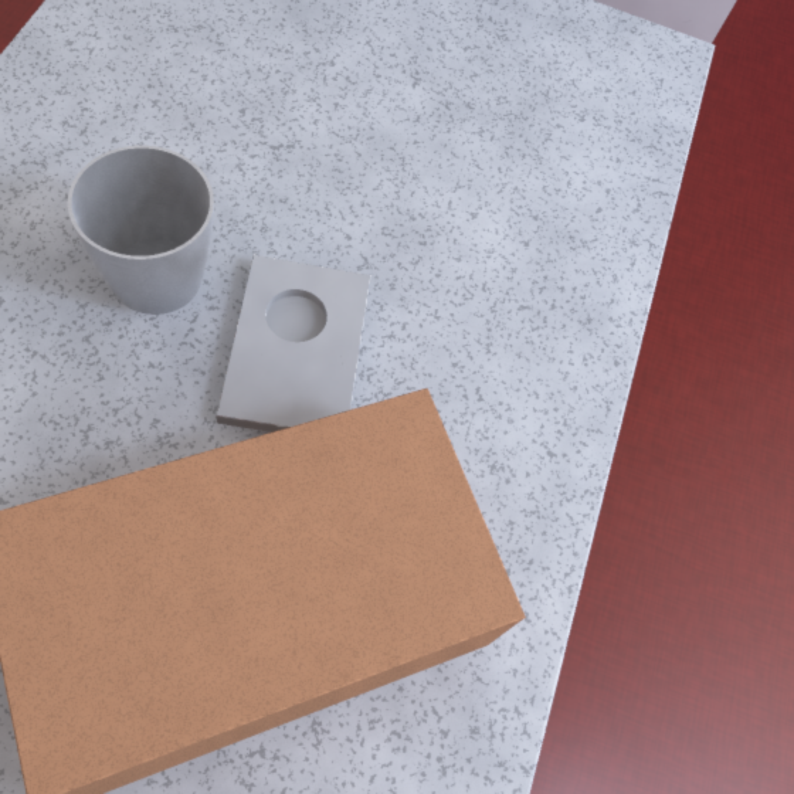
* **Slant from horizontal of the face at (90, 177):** 85 deg
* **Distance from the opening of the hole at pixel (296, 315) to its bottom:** 0.9 cm
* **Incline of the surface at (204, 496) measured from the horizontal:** 0 deg
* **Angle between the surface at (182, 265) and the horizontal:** 84 deg
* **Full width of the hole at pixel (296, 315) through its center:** 4.1 cm
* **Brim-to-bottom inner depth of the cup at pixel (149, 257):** 7.8 cm
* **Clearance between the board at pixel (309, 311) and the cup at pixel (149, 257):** 2.9 cm
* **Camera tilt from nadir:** 27 deg
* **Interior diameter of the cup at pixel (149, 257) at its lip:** 8.0 cm
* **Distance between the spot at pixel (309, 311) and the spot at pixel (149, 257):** 12.5 cm
